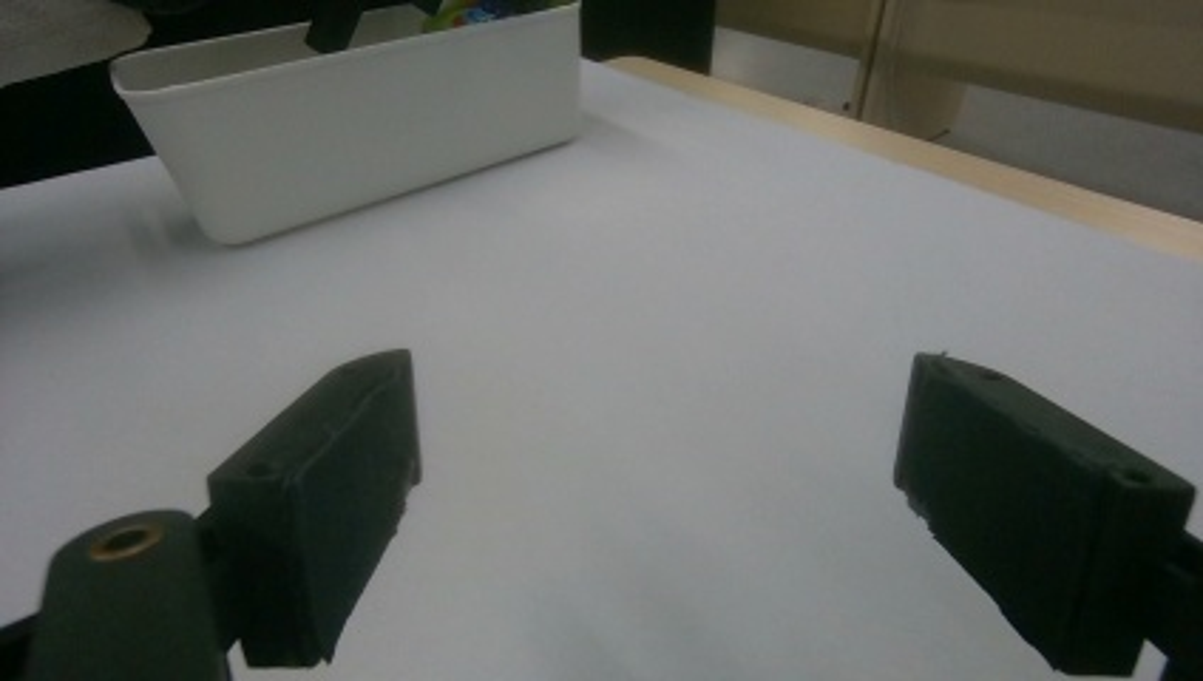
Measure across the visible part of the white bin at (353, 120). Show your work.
Real size ≈ 26.3 cm
Edge pixels: (159, 156), (577, 39)
Size in the image = √((577 - 159)² + (156 - 39)²) = 434 px
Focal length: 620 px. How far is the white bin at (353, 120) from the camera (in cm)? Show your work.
Depth = focal length · real size / size in the image = 620 · 26.3 / 434 = 37.6 cm
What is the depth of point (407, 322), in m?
0.31
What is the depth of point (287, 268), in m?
0.35
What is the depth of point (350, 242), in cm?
37.2
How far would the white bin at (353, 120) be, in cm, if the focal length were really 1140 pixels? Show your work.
Depth = focal length · real size / size in the image = 1140 · 26.3 / 434 = 69.1 cm
